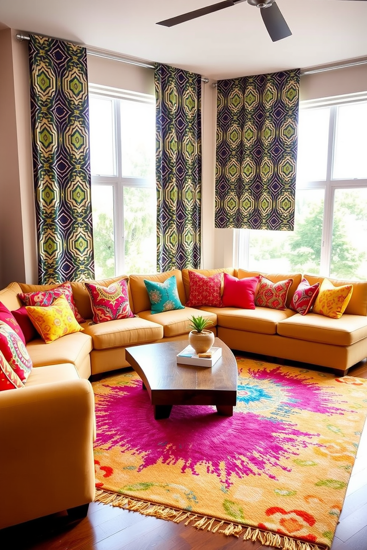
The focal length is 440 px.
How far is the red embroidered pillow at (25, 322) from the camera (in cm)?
346.9
